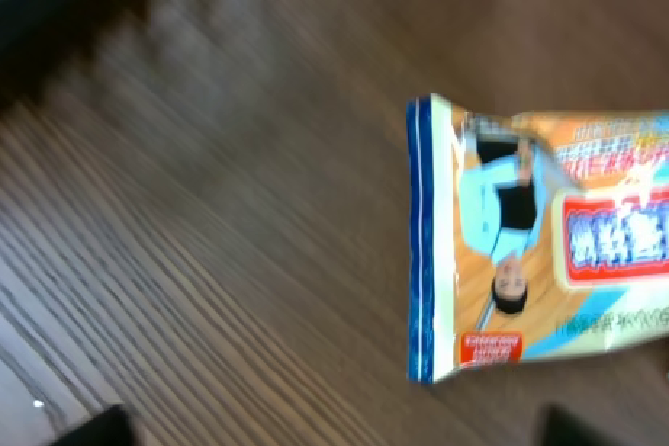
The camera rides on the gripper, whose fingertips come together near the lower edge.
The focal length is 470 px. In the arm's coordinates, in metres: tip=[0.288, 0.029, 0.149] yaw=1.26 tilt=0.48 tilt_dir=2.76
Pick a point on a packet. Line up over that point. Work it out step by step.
Packet: pixel (605, 224)
Spot straight below the gripper: (323, 331)
Error right in the image ≈ 0.137 m
Error up in the image ≈ 0.057 m
Image right, in the arm's axes = (cos(yaw), sin(yaw)) = (cos(1.26), sin(1.26)) = (0.306, 0.952)
Image up, in the arm's axes = (-sin(yaw), cos(yaw)) = (-0.952, 0.306)
Move = error right * image right + error up * image up = 0.137 * (0.306, 0.952) + 0.057 * (-0.952, 0.306) = (-0.012, 0.148) m
Goal = tip + move = (0.288, 0.029) + (-0.012, 0.148) = (0.276, 0.177) m
Distance to move = sqrt((-0.012)^2 + 0.148^2) = 0.148 m
Lined up before the move (within 0.02 m)? 0.148 >= 0.02, so no
